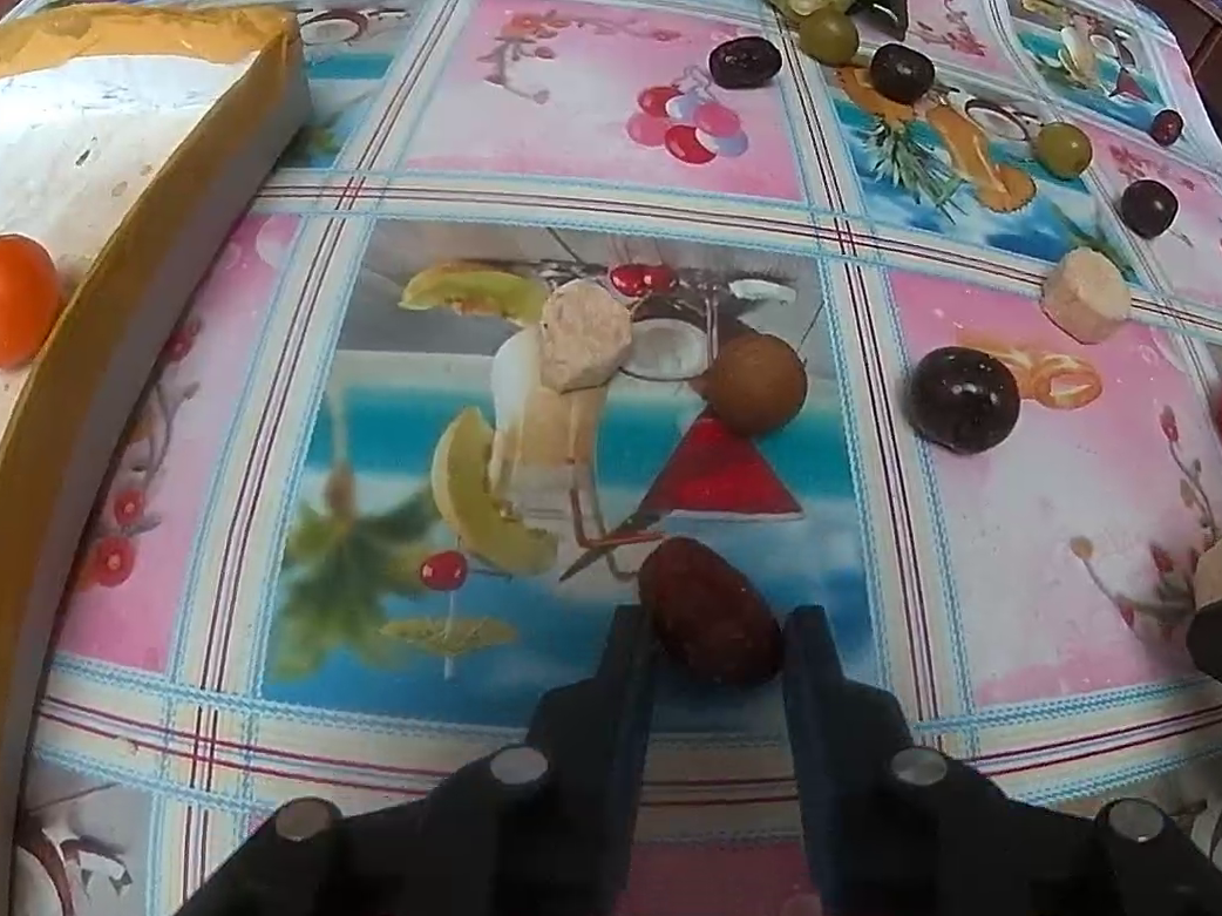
[request] Relative to the dark brown date-like fruit at <708, 615>, how far left/right, up/down and forward/back is the brown round fruit at <755, 386>, using the camera's directions? Give it in inches. Positive means left and down and forward. Format: JSON
[reply] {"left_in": -0.4, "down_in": -1.6, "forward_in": 1.2}
[request] Estimate the width of the brown round fruit at <755, 386>: is it above 1.6 in? Format: JSON
[reply] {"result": false}
